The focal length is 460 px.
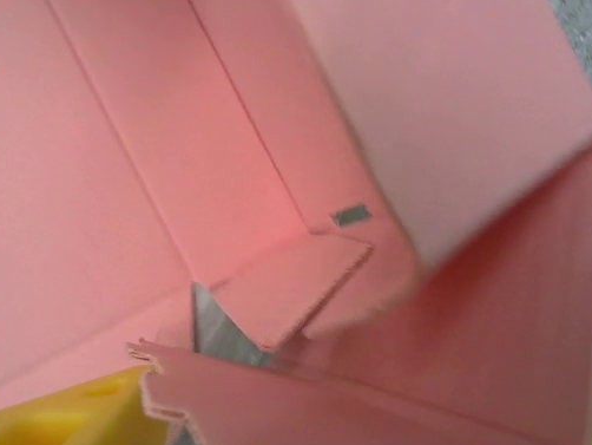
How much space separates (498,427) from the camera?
0.214 ft

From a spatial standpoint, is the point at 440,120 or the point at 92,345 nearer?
the point at 440,120

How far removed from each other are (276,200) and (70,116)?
6.7cm

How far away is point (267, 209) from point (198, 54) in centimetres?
5.5

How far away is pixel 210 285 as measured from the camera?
142mm

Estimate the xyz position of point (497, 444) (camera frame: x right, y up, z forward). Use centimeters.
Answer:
(2.8, -3.0, 6.4)

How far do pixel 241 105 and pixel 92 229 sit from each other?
6.0cm

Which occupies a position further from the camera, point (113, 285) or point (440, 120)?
point (113, 285)

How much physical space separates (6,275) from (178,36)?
0.09m

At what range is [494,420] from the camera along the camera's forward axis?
0.218 ft

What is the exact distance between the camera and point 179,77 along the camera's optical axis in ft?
0.47

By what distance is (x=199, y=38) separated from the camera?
0.483 ft

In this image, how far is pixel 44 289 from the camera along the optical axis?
5.03 inches

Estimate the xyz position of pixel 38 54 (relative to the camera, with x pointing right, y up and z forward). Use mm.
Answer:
(-76, 49, 131)

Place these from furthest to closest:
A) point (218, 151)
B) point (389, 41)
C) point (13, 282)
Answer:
1. point (218, 151)
2. point (13, 282)
3. point (389, 41)

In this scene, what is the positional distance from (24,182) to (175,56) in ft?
0.19

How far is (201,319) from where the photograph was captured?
141 mm

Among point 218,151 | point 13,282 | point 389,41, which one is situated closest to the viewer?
point 389,41

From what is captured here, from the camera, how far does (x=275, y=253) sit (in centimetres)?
14.8

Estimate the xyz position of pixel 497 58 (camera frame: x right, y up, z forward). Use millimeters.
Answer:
(24, 20, 55)

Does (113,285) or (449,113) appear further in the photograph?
(113,285)

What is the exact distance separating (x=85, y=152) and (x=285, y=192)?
0.205 feet

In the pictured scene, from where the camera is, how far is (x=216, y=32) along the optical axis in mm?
141
